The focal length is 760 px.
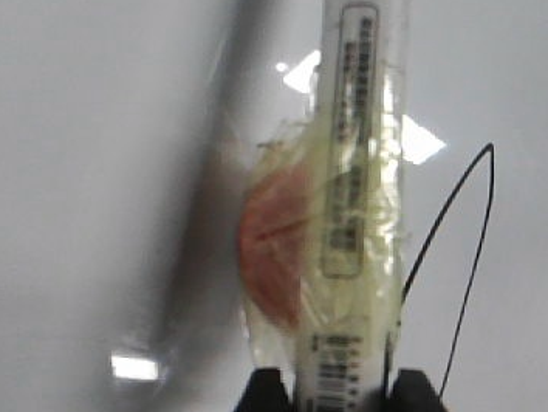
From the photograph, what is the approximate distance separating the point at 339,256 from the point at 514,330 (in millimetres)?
188

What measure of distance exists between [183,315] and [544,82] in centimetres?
17.9

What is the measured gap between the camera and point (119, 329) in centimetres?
14.9

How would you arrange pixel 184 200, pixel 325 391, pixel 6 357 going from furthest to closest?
pixel 184 200 → pixel 6 357 → pixel 325 391

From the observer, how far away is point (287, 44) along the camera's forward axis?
0.179 metres

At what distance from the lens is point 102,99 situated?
141 millimetres

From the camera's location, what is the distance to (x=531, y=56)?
26.6 cm

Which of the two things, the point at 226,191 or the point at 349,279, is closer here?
the point at 349,279

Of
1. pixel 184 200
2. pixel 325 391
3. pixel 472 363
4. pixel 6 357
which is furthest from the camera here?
pixel 472 363

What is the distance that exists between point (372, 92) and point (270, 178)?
2.2 cm

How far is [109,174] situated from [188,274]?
0.029 metres

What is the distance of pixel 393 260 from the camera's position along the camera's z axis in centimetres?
11.2

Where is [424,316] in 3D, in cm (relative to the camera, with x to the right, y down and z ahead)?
(4.6, 3.3, 22.7)

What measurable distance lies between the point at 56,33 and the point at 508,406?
21.6 centimetres

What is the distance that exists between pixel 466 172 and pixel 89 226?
0.137 meters

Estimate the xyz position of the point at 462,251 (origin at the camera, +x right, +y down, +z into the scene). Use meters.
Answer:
(0.060, 0.015, 0.241)

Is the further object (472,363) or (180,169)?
(472,363)

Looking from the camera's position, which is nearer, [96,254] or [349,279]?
[349,279]

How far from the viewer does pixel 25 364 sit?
0.443 feet

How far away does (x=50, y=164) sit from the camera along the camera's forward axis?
0.442ft

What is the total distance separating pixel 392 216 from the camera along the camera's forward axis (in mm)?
112

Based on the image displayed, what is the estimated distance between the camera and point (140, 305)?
15.2 centimetres

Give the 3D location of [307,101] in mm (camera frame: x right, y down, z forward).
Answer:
(8, -26, 187)
